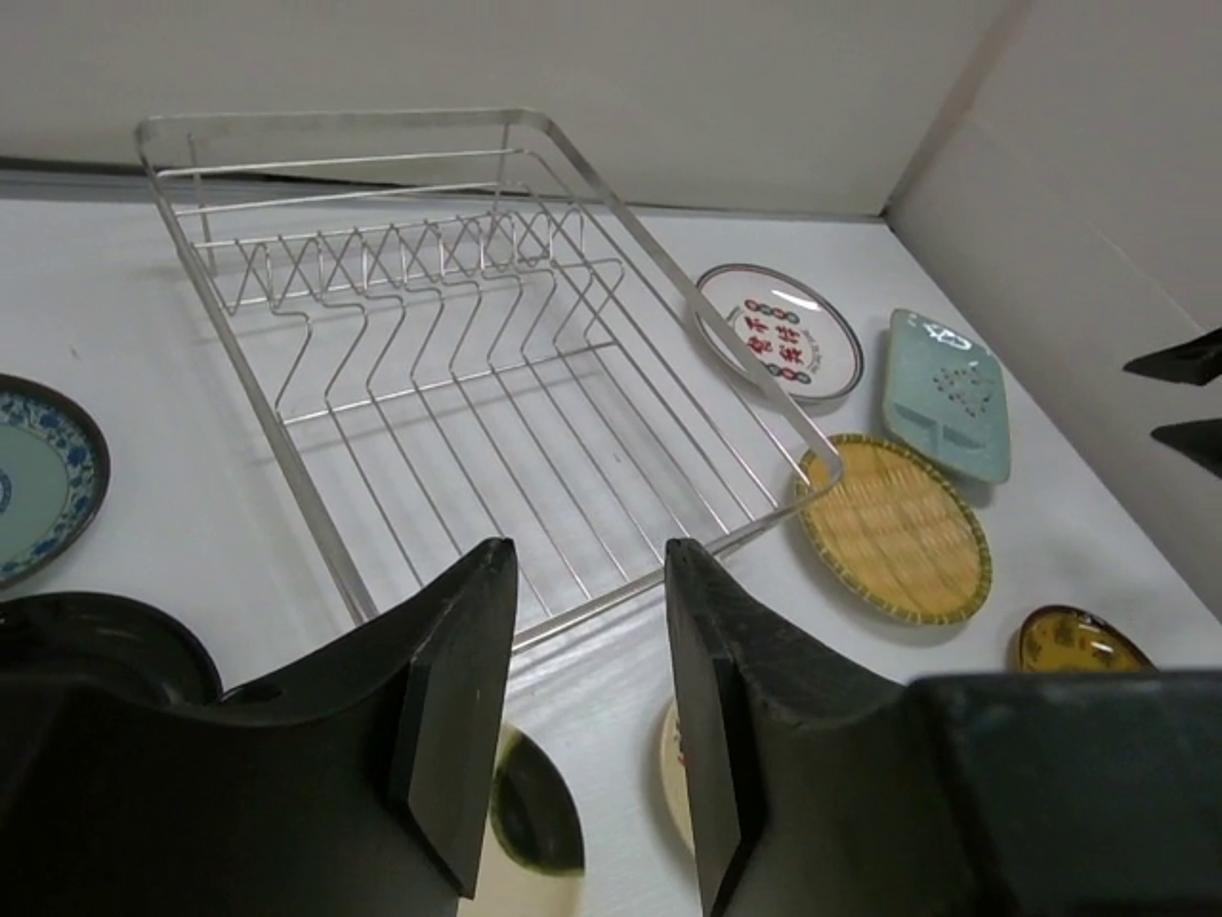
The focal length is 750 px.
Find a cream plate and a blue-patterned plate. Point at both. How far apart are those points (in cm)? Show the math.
Cream plate: at (783, 319), depth ≈ 74.3 cm
Blue-patterned plate: at (52, 447), depth ≈ 42.0 cm
Gap in the image plane ≈ 50.6 cm
Depth gap = 74.3 - 42.0 = 32.3 cm
Total distance = sqrt(gap in the image plane^2 + depth gap^2) = sqrt(50.6^2 + 32.3^2) = 60.0 cm
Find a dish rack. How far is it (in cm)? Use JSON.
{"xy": [447, 316], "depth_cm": 59.5}
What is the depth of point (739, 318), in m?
0.72
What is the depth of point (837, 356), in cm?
73.5
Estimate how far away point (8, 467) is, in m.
0.41
